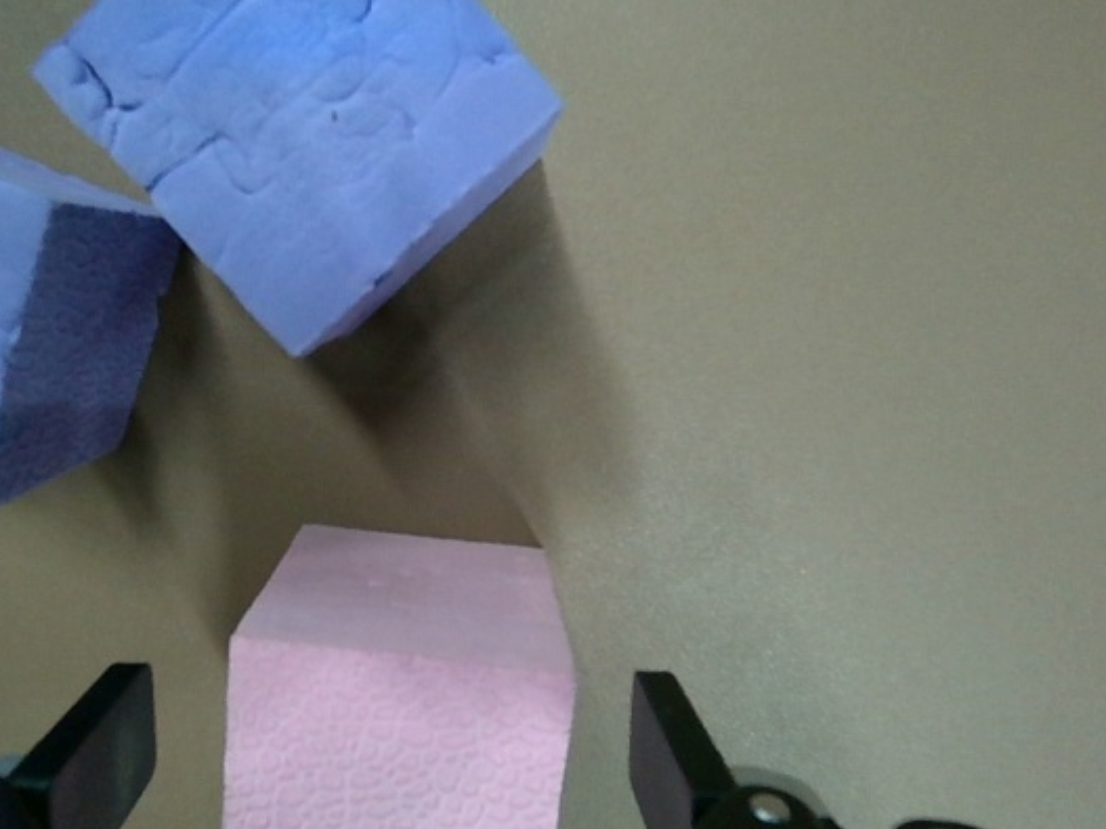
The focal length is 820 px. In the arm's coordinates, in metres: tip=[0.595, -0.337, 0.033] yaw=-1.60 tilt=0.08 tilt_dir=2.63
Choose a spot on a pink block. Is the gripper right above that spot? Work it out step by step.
Pink block: at (397, 725)
Going straight down, the gripper lands at: (394, 712)
Gap right in the picture: about 0.003 m
Gap up in the picture: about 0.011 m
Picture right, in the arm's axes = (cos(yaw), sin(yaw)) = (cos(-1.60), sin(-1.60)) = (-0.029, -1.000)
Picture up, in the arm's axes = (-sin(yaw), cos(yaw)) = (1.000, -0.029)
Move = gap right * picture right + gap up * picture up = 0.003 * (-0.029, -1.000) + 0.011 * (1.000, -0.029) = (0.011, -0.003) m
Target = tip + move = (0.595, -0.337) + (0.011, -0.003) = (0.606, -0.340) m
Length of the move = sqrt(0.011^2 + (-0.003)^2) = 0.011 m
Lined up (within 0.02 m)? 0.011 < 0.02, so yes
